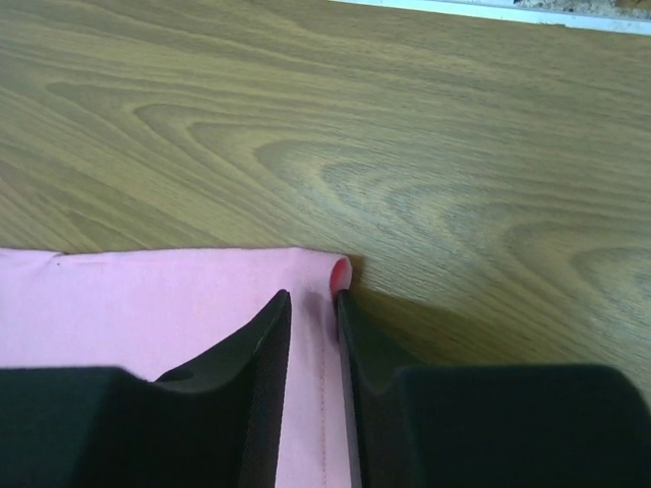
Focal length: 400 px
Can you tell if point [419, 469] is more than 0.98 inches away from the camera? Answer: Yes.
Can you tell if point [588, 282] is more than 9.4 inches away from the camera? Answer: No.
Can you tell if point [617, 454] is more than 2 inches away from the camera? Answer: No.
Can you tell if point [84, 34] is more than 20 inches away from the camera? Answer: No.
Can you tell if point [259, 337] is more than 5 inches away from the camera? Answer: No.
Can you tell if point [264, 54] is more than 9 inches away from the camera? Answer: No.
